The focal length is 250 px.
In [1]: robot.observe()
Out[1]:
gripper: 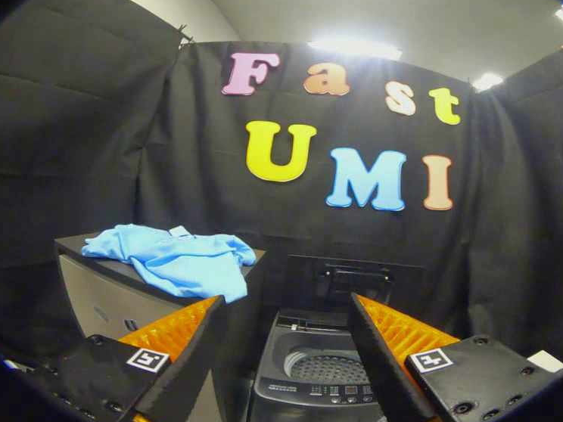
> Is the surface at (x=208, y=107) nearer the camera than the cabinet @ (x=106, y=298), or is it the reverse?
the cabinet @ (x=106, y=298)
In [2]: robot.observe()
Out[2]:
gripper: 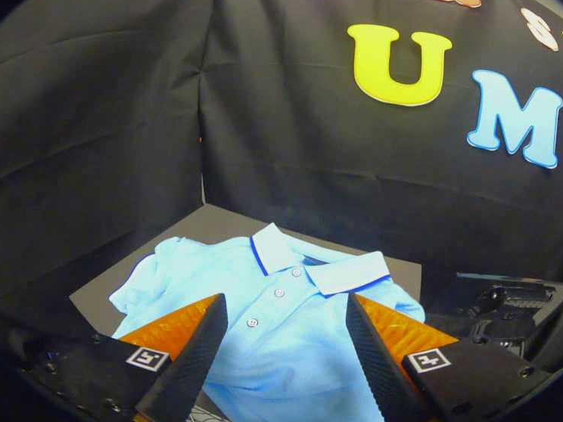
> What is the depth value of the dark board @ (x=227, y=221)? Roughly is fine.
16 inches
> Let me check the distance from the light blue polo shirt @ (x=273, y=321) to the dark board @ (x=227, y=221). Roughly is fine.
10 inches
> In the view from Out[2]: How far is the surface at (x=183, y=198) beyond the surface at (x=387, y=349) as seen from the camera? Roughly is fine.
29 inches
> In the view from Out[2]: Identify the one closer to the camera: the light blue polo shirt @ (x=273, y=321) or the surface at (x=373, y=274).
the light blue polo shirt @ (x=273, y=321)
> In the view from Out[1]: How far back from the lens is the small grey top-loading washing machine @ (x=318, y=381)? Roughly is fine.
13 inches
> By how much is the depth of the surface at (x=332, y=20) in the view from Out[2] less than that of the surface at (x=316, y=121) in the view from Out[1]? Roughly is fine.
23 inches
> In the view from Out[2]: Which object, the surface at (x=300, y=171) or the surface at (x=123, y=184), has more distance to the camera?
the surface at (x=300, y=171)
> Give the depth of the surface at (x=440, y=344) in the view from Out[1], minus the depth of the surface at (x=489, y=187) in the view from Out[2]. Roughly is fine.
-20 inches
